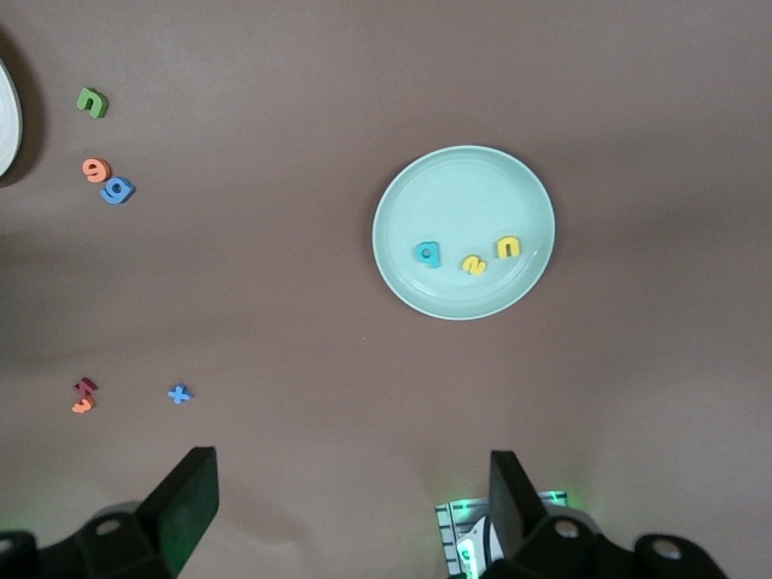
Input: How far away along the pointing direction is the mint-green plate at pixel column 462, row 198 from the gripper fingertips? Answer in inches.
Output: ~14 in
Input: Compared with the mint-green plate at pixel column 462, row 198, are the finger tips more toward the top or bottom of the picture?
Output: bottom
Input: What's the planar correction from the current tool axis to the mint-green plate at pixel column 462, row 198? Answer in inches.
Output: 4 in right, 5 in up
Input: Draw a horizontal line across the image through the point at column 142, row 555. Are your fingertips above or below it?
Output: above
